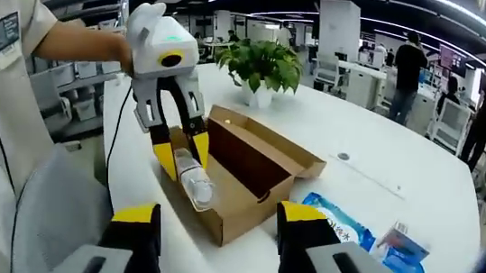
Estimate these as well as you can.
**Quick check: width of the bottle?**
around 0.027 metres

**Which one's further back, the potted plant or the box near x=254, y=165?**
the potted plant

